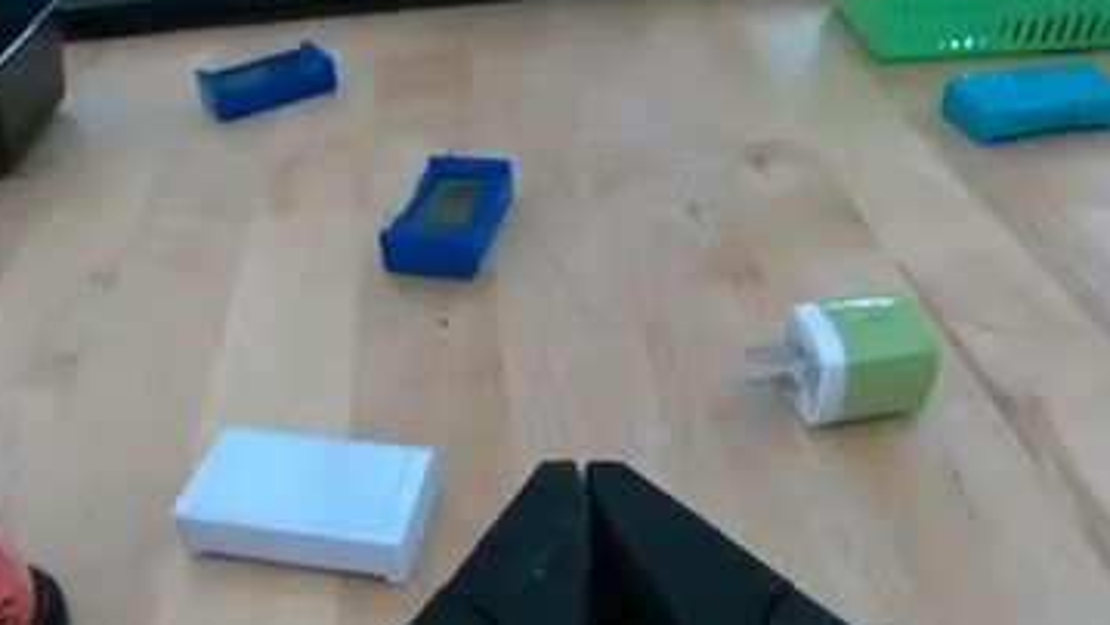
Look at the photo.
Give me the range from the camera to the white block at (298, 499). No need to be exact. 25 cm from the camera.
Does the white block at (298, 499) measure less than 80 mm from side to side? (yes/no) yes
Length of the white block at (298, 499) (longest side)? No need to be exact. It measures roughly 6 cm.
